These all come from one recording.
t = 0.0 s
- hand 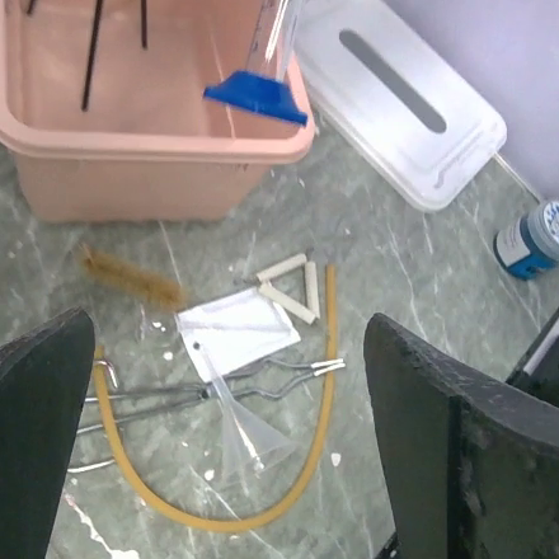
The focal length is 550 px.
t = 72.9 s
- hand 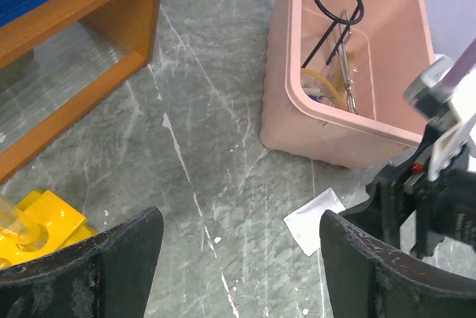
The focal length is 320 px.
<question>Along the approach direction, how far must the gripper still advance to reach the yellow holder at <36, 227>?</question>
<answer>1.5 inches</answer>
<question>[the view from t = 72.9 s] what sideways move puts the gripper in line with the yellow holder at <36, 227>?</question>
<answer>Left: 6.1 inches</answer>
